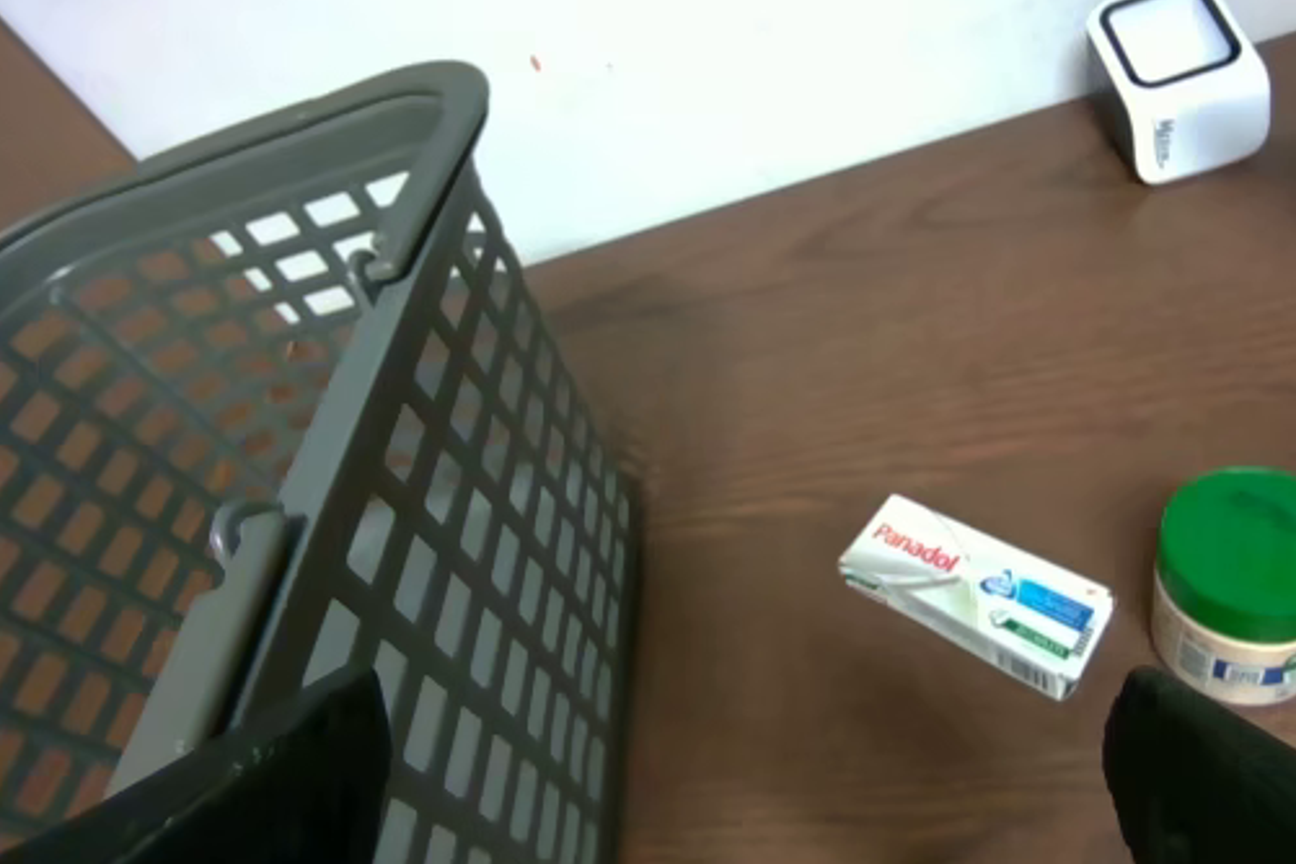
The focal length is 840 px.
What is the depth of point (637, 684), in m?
0.445
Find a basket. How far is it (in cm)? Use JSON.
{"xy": [239, 296], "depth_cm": 43.6}
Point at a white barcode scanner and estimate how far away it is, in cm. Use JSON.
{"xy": [1175, 60], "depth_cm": 55.3}
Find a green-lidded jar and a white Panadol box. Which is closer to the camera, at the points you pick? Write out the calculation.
Green-lidded jar: pixel (1255, 554), depth ~ 30.7 cm
White Panadol box: pixel (992, 596), depth ~ 38.7 cm
Compare the depths: 30.7 < 38.7
Closer to the camera: green-lidded jar
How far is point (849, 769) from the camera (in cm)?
38.5
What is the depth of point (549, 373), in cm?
39.0
